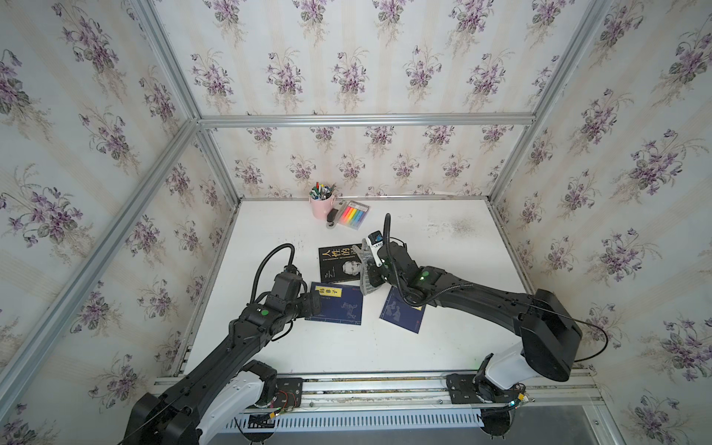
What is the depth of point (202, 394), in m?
0.430
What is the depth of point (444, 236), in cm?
111.2
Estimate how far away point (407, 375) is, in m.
0.782
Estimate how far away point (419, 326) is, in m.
0.864
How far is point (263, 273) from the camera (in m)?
0.634
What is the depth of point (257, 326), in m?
0.555
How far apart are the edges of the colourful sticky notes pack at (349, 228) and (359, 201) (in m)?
0.138
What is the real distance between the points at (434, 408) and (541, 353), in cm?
42.0
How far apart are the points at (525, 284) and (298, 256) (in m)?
0.855
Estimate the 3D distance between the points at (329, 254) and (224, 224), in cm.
52.5
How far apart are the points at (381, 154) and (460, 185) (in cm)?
41.0
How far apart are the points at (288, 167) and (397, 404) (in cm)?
93.7
